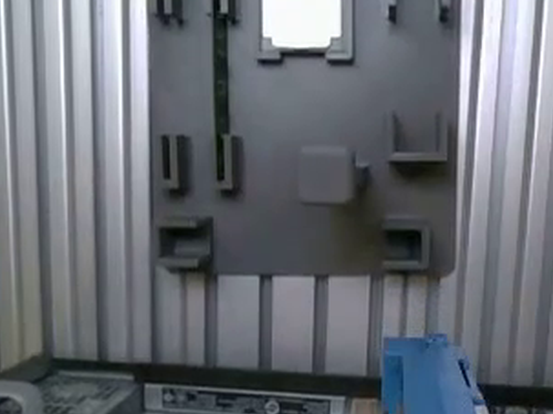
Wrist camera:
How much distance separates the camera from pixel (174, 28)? 51.1 cm
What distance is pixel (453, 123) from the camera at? 48.4 cm
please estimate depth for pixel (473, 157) 48.8 cm
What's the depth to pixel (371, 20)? 49.0 cm
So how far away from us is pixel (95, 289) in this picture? 53.1 cm
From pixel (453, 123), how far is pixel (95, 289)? 27.4 cm
